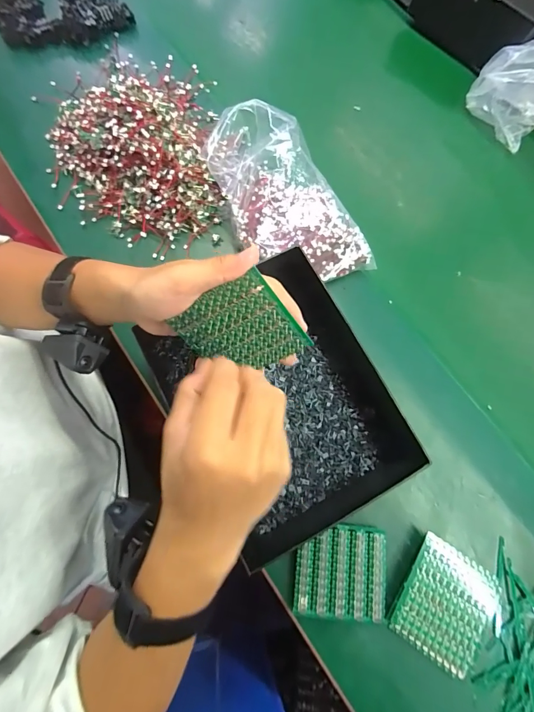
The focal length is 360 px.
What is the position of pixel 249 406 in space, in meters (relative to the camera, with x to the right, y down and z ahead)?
(-0.012, 0.028, 0.218)

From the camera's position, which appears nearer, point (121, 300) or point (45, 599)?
point (121, 300)

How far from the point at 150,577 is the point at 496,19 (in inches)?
31.34

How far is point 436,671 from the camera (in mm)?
388

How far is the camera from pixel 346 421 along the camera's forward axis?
15.12 inches

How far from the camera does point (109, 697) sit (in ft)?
0.949

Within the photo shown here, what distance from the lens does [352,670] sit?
38.2 centimetres

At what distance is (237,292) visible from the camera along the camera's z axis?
25.4 cm

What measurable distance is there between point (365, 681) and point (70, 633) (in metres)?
0.278

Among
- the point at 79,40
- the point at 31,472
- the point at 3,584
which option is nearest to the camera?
the point at 3,584

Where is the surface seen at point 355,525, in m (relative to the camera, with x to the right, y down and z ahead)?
(0.087, 0.170, 0.397)

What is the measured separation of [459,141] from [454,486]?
51.4cm

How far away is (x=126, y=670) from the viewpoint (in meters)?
0.305

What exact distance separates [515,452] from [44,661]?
0.489 m

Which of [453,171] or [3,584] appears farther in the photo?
[453,171]

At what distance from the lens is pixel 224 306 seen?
262 millimetres

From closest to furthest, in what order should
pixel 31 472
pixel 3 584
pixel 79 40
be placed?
pixel 3 584, pixel 31 472, pixel 79 40

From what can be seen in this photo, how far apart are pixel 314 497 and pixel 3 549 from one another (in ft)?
0.850

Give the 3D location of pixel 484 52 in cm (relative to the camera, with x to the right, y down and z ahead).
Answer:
(33.8, -48.0, 55.5)

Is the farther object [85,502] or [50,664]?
[85,502]

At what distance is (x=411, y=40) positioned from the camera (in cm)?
61.4

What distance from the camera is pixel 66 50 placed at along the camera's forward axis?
488 millimetres

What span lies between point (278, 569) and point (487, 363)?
1.579 feet
